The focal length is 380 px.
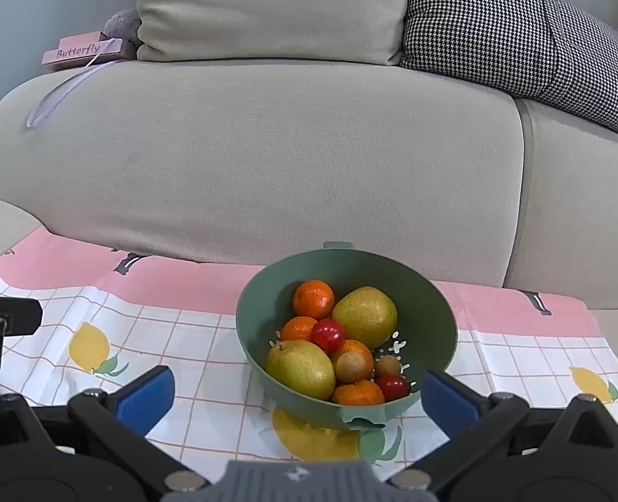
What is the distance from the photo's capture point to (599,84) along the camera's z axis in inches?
17.36

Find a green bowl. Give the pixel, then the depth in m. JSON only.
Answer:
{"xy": [433, 314], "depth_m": 0.356}

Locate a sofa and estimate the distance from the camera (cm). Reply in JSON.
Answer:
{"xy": [254, 165], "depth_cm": 49.8}

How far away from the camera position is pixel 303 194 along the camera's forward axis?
0.503 meters

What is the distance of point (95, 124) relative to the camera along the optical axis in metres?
0.501

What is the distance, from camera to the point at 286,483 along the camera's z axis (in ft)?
0.172

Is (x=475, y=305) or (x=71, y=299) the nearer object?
(x=71, y=299)

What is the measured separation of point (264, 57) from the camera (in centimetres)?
51.1

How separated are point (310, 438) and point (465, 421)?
0.239 metres

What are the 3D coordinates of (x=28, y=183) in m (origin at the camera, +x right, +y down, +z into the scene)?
(-0.479, -0.126, 0.528)

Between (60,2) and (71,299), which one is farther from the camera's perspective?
(60,2)

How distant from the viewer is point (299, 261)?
392 millimetres

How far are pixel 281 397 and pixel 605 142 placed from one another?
619 mm

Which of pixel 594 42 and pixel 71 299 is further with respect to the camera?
pixel 594 42

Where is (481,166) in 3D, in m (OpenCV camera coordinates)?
(0.238, -0.119, 0.488)

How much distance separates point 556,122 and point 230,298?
21.35 inches

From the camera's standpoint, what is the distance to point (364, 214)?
1.654ft

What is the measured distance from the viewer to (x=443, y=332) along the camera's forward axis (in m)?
0.334

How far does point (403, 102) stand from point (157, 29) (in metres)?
0.388

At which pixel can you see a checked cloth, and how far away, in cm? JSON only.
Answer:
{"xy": [202, 344], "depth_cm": 38.3}
